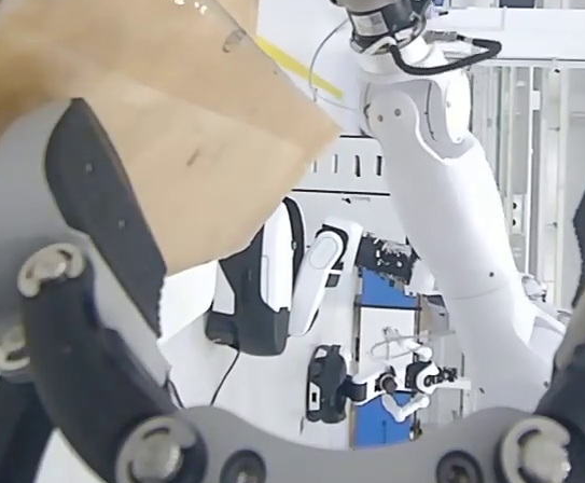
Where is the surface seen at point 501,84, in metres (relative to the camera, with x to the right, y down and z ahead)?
(2.833, -2.068, 6.497)

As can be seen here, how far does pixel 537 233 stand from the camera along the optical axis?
708.5cm

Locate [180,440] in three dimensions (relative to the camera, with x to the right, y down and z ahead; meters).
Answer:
(-0.013, 0.023, 0.071)

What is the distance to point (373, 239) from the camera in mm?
2449

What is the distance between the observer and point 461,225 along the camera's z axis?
455 mm

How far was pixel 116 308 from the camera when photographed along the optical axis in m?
0.095

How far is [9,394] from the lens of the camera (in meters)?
0.093

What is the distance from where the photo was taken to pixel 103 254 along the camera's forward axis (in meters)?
0.098

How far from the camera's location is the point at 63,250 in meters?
0.091

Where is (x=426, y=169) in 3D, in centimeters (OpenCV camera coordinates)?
(11.5, -6.0, 43.4)

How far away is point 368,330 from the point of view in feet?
19.522

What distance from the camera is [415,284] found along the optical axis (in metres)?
2.300

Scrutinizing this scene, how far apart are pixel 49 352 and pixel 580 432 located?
7.4 centimetres
